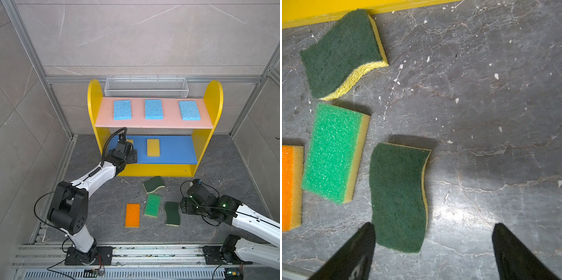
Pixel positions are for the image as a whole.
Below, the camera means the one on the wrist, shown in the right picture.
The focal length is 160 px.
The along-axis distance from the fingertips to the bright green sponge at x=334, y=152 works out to 11.7 cm.
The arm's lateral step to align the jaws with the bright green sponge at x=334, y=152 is 12.9 cm left.
